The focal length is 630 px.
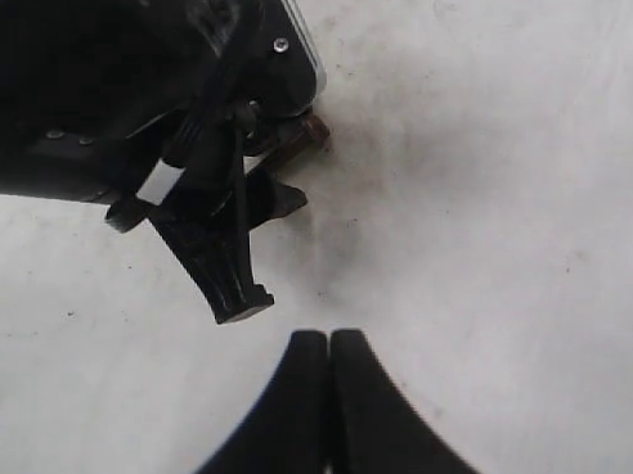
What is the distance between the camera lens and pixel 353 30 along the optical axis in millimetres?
374

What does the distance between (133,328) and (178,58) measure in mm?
243

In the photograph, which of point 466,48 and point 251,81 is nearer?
point 251,81

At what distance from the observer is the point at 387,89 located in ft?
1.188

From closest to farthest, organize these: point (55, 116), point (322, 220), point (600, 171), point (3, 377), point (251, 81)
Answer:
point (55, 116) → point (251, 81) → point (600, 171) → point (322, 220) → point (3, 377)

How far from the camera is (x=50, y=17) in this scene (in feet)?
0.490

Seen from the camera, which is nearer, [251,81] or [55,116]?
[55,116]

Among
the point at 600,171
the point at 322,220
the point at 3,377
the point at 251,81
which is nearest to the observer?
the point at 251,81

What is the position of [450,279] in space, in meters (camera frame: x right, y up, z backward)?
(0.072, -0.023, -0.336)

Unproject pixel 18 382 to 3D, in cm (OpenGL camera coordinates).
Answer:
(-18.3, -8.9, -39.9)

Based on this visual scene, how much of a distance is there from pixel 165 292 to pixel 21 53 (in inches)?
9.44

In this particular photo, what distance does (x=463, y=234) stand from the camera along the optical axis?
0.338 m

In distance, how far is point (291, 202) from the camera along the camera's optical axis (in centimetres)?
33.0

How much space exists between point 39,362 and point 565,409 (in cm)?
30.3

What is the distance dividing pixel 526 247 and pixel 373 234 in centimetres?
8.2

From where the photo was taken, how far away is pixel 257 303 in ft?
0.881

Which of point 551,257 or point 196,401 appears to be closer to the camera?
point 551,257

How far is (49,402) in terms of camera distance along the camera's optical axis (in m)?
0.391

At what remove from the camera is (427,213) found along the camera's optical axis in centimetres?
34.5

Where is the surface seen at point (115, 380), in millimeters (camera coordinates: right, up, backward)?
(-119, -85, -381)

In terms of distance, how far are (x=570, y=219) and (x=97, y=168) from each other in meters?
0.234

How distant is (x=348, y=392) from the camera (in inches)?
3.64

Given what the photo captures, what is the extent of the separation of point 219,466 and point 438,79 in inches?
12.38
